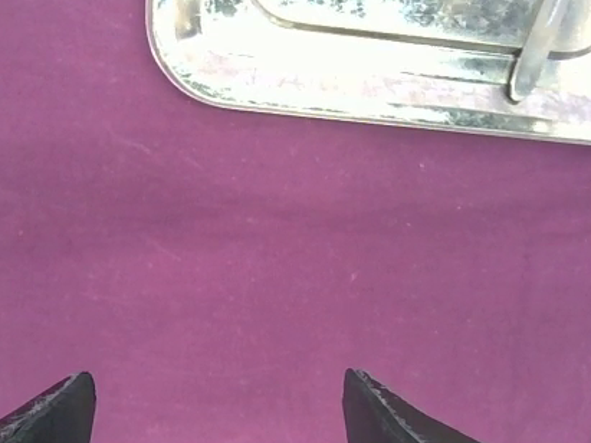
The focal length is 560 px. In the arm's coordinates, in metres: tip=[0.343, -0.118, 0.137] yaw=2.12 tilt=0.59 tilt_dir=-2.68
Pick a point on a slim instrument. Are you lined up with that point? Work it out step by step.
Slim instrument: pixel (551, 15)
Spot straight below the gripper: (215, 273)
Error right in the picture: about 0.149 m
Error up in the picture: about 0.117 m
Picture right, in the arm's axes = (cos(yaw), sin(yaw)) = (cos(2.12), sin(2.12)) = (-0.522, 0.853)
Picture up, in the arm's axes = (-sin(yaw), cos(yaw)) = (-0.853, -0.522)
Move = error right * picture right + error up * picture up = 0.149 * (-0.522, 0.853) + 0.117 * (-0.853, -0.522) = (-0.178, 0.066) m
New position = tip + move = (0.343, -0.118) + (-0.178, 0.066) = (0.165, -0.052) m
Distance to move = sqrt((-0.178)^2 + 0.066^2) = 0.190 m
Lined up (within 0.02 m)? 0.190 >= 0.02, so no
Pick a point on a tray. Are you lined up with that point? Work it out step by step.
Tray: pixel (213, 79)
Spot straight below the gripper: (215, 273)
Error right in the picture: about 0.000 m
Error up in the picture: about 0.086 m
Picture right, in the arm's axes = (cos(yaw), sin(yaw)) = (cos(2.12), sin(2.12)) = (-0.522, 0.853)
Picture up, in the arm's axes = (-sin(yaw), cos(yaw)) = (-0.853, -0.522)
Move = error right * picture right + error up * picture up = 0.000 * (-0.522, 0.853) + 0.086 * (-0.853, -0.522) = (-0.073, -0.045) m
New position = tip + move = (0.343, -0.118) + (-0.073, -0.045) = (0.270, -0.163) m
Distance to move = sqrt((-0.073)^2 + (-0.045)^2) = 0.086 m
Lined up (within 0.02 m)? 0.086 >= 0.02, so no
